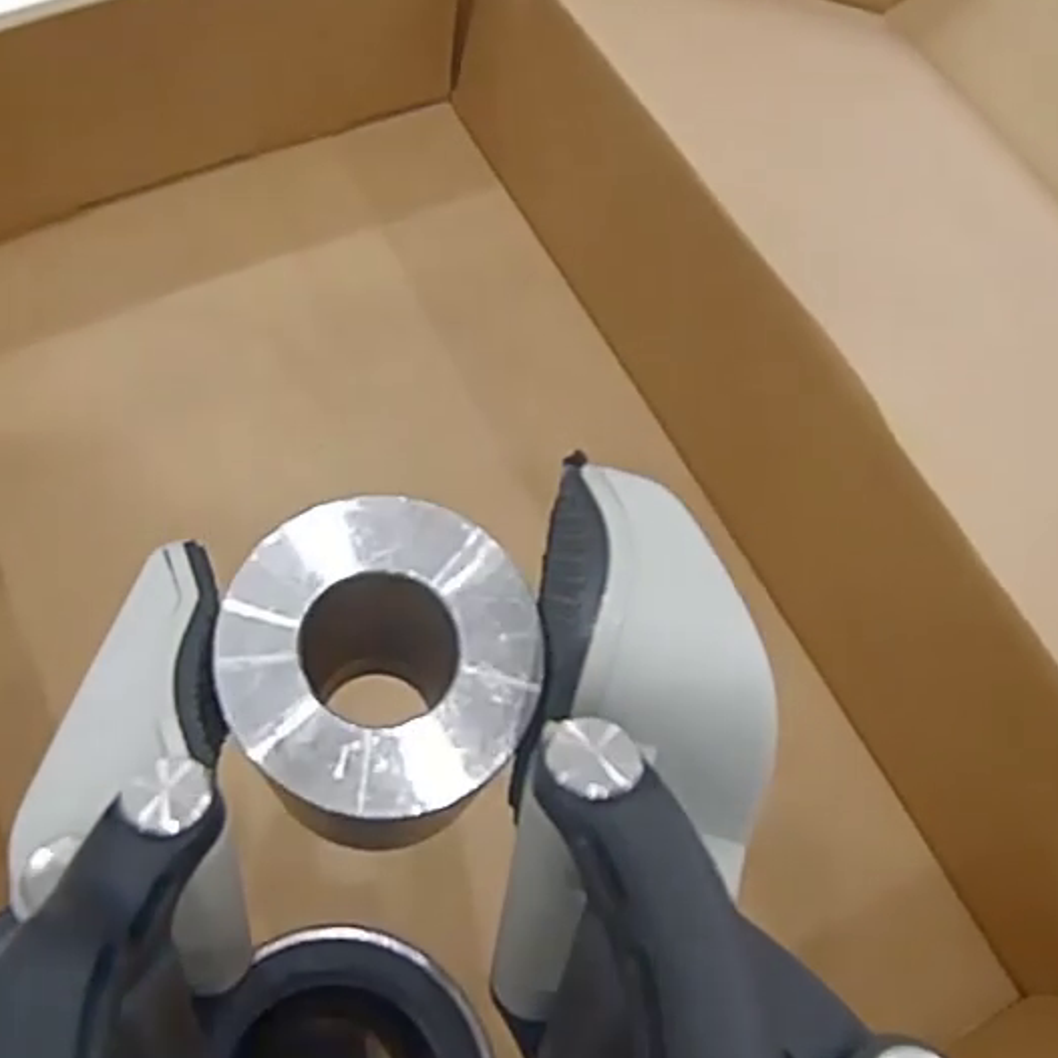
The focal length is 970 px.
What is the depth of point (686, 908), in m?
0.077
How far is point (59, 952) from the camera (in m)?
0.074
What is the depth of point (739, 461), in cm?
24.6
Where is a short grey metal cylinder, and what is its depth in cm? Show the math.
Location: (350, 590)
Endpoints: (273, 531), (483, 783)
Apparent size = √((483 − 273)² + (783 − 531)²) = 328 px
Actual size ≈ 3.8 cm
Depth = focal length × actual size ÷ apparent size = 970 × 3.8 ÷ 328 = 11.2 cm
